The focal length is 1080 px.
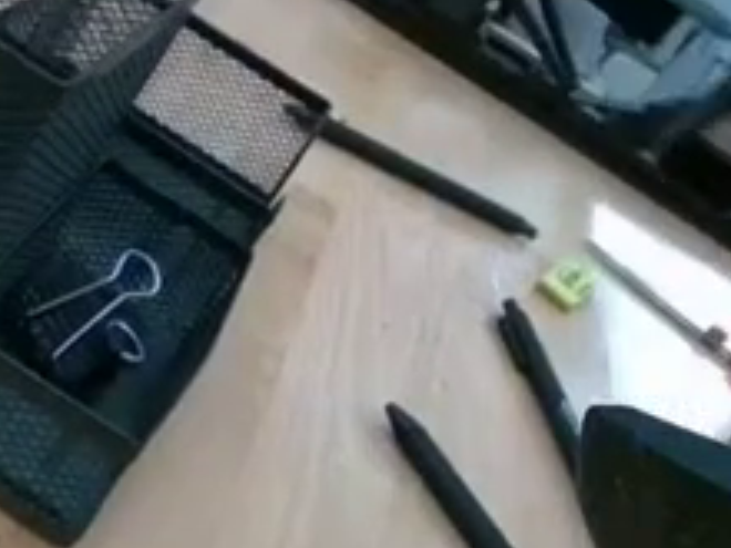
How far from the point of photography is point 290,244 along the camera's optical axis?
0.42m

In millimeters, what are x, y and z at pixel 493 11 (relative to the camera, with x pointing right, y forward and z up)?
(79, 723, 169)

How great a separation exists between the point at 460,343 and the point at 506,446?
2.08 inches

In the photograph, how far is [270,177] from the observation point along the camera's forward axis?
0.40 m

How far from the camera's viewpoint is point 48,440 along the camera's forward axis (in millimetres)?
228

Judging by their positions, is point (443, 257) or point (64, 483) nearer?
point (64, 483)

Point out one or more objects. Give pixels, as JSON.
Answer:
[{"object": "black wire-mesh metal organizer", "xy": [14, 151]}]

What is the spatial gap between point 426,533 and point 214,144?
0.536 ft

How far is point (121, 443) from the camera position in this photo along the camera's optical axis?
22.9cm

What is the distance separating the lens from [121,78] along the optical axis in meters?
0.24

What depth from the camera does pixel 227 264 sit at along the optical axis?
0.32 metres

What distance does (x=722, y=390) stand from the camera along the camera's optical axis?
0.56m

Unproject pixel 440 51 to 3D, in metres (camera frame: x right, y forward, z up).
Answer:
(0.044, 0.707, 0.142)

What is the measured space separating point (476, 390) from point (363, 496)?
10.1 cm

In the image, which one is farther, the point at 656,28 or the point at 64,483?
the point at 656,28

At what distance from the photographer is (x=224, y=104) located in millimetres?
395

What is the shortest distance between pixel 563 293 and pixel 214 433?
257mm

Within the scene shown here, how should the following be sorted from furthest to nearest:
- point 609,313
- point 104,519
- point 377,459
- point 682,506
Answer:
point 609,313 > point 377,459 > point 104,519 > point 682,506
